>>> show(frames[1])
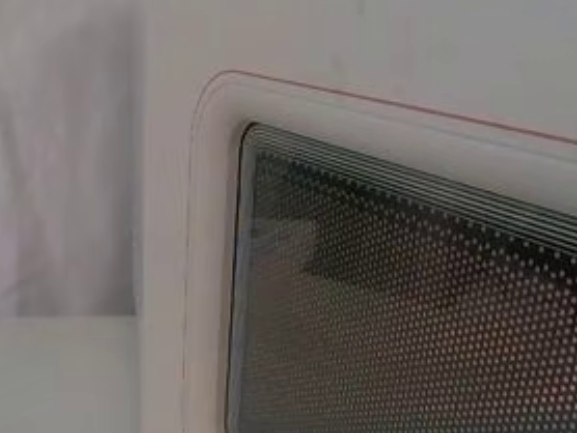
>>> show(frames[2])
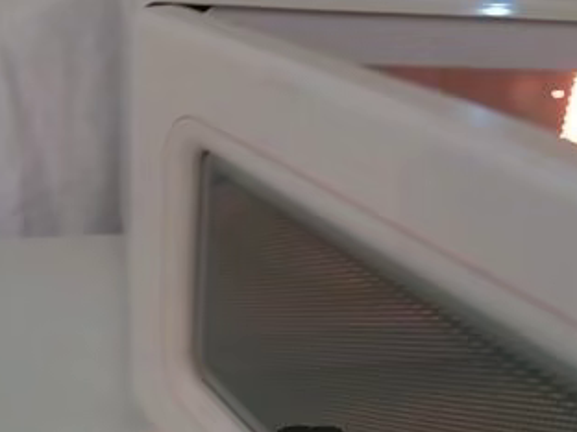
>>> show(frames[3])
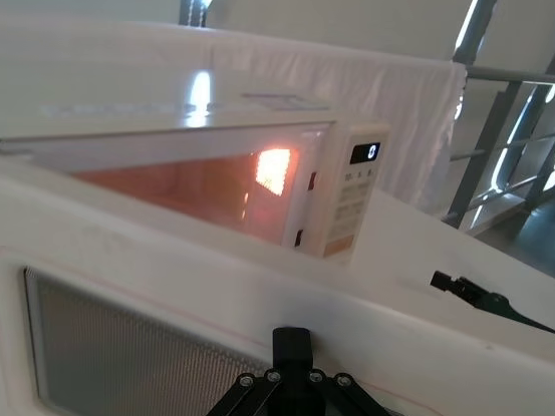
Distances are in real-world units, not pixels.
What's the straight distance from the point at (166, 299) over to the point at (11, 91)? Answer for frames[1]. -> The actual distance between the point at (166, 299) and the point at (11, 91) is close to 0.369 metres.
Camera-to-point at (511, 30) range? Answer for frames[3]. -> The camera is separated from the point at (511, 30) by 1.959 metres.
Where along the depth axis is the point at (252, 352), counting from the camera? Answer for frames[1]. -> The point at (252, 352) lies at roughly 0.292 metres from the camera.
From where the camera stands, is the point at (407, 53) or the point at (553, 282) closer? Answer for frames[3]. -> Checking the point at (407, 53) against the point at (553, 282), the one with less depth is the point at (553, 282).
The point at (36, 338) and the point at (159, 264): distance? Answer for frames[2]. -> The vector from the point at (36, 338) to the point at (159, 264) has a length of 0.194 metres.
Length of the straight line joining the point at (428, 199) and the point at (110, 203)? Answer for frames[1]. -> The direct distance between the point at (428, 199) and the point at (110, 203) works out to 0.491 metres.
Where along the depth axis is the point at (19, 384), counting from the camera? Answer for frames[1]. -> Along the camera's viewing axis, the point at (19, 384) is 0.503 metres out.
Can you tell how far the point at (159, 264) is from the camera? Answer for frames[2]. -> The range from the camera to the point at (159, 264) is 0.386 metres.
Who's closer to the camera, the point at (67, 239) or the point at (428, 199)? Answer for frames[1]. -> Of the point at (67, 239) and the point at (428, 199), the shallower in depth is the point at (428, 199).
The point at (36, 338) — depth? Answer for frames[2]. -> From where the picture was taken, the point at (36, 338) is about 0.529 metres away.
